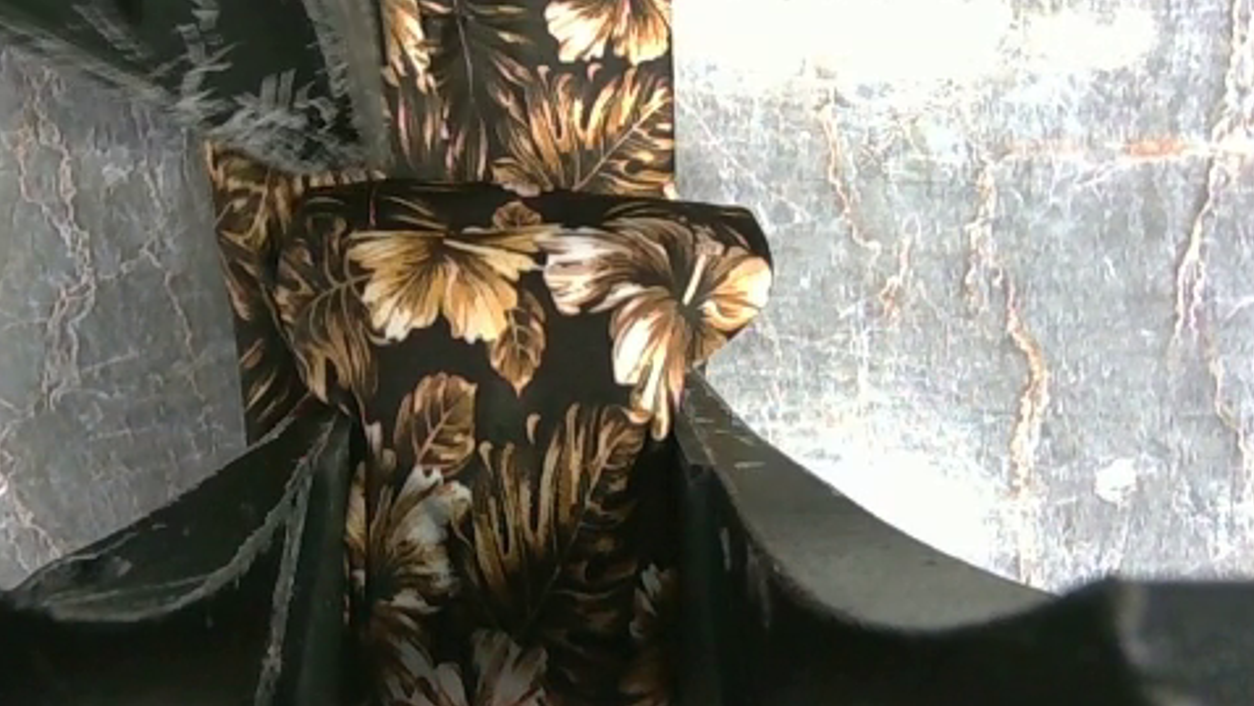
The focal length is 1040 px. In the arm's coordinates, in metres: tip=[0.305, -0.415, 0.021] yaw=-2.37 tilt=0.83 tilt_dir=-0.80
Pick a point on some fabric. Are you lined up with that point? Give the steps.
Fabric: pixel (507, 342)
Going straight down, the gripper lands at: (520, 377)
Gap right in the picture ≈ -0.001 m
Gap up in the picture ≈ 0.009 m
Picture right, in the arm's axes = (cos(yaw), sin(yaw)) = (cos(-2.37), sin(-2.37)) = (-0.717, -0.697)
Picture up, in the arm's axes = (-sin(yaw), cos(yaw)) = (0.697, -0.717)
Move = gap right * picture right + gap up * picture up = -0.001 * (-0.717, -0.697) + 0.009 * (0.697, -0.717) = (0.007, -0.006) m
Target = tip + move = (0.305, -0.415) + (0.007, -0.006) = (0.312, -0.421) m
Distance to move = sqrt(0.007^2 + (-0.006)^2) = 0.009 m
Lined up (within 0.02 m)? 0.009 < 0.02, so yes
